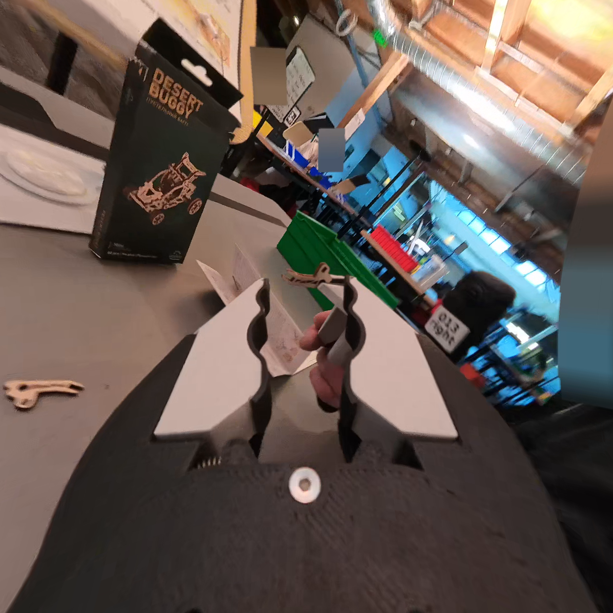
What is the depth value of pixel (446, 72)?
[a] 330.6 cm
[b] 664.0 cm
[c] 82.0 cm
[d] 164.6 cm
[a] 330.6 cm
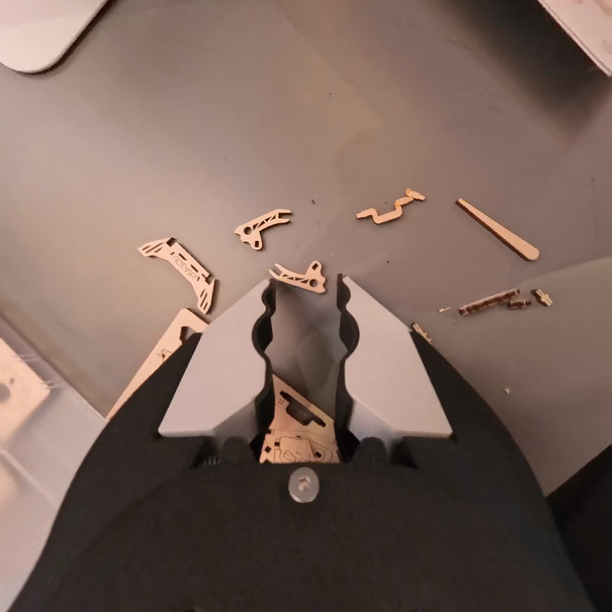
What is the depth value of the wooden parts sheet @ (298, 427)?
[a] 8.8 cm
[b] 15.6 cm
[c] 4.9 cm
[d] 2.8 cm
[b] 15.6 cm
